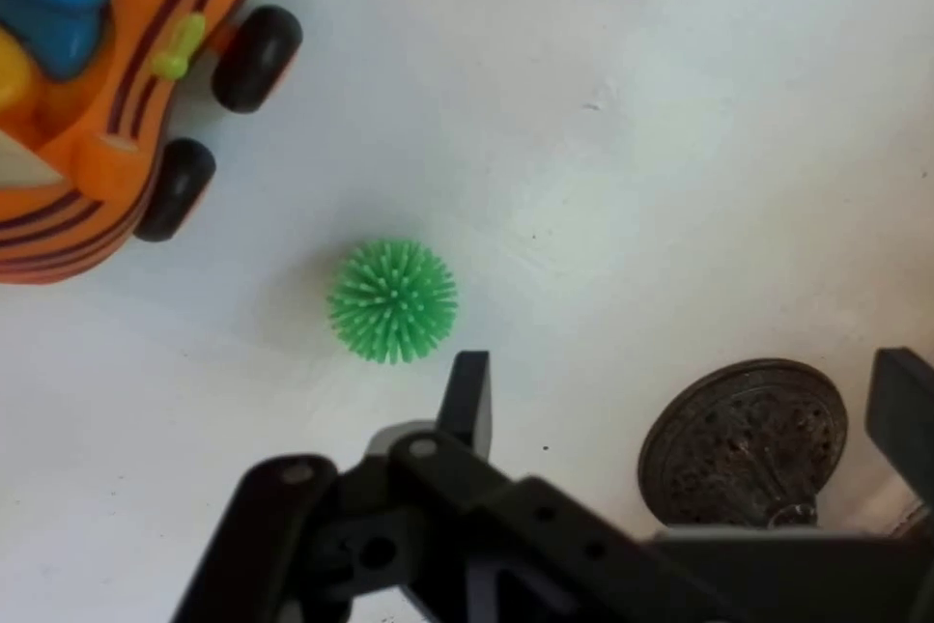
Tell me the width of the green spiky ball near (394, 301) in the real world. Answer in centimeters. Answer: Around 3.7 cm, I'd say.
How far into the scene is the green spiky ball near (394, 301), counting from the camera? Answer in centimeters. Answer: It's roughly 19.8 cm from the lens.
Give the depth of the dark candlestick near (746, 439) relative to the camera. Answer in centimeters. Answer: Close to 28.6 cm.
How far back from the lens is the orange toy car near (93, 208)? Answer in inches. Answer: Its depth is about 5.7 in.
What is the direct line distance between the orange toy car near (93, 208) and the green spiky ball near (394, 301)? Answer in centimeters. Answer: Looks like 7.6 cm.
